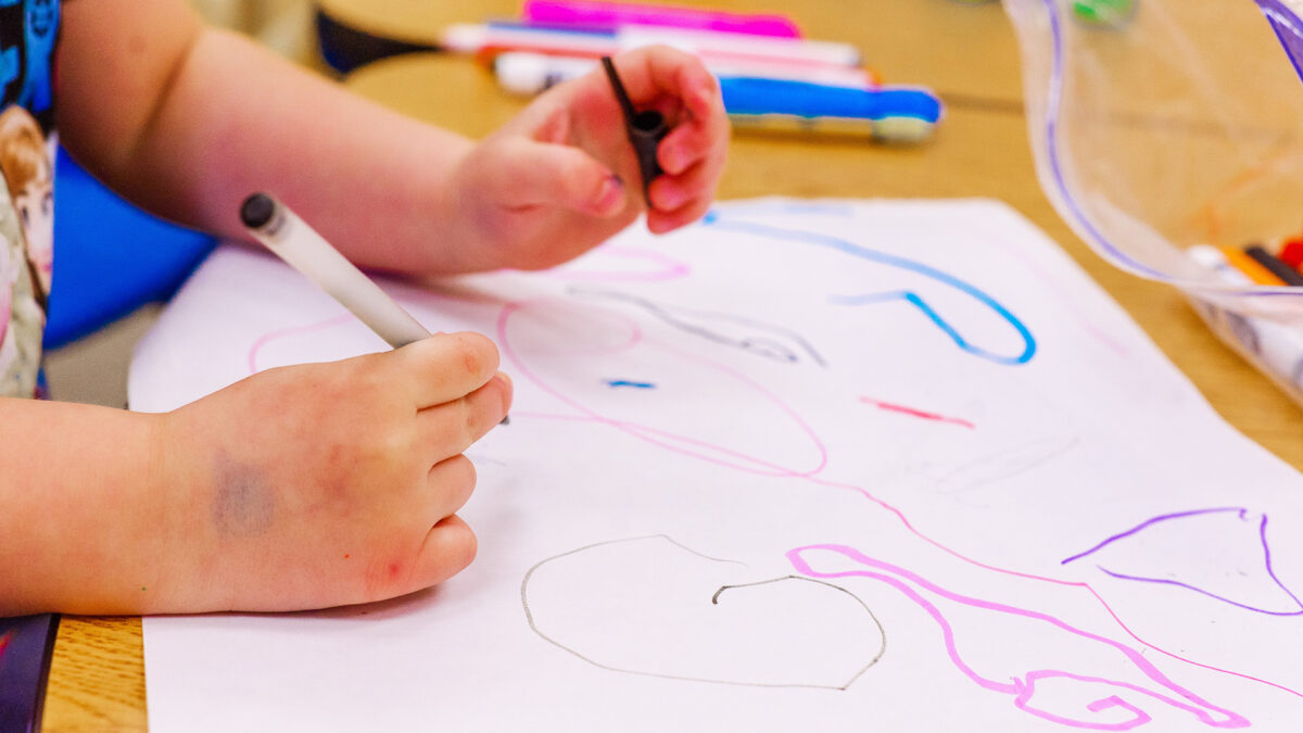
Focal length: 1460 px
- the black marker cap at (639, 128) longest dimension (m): 0.044
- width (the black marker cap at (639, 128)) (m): 0.011
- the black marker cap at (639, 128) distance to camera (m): 0.421
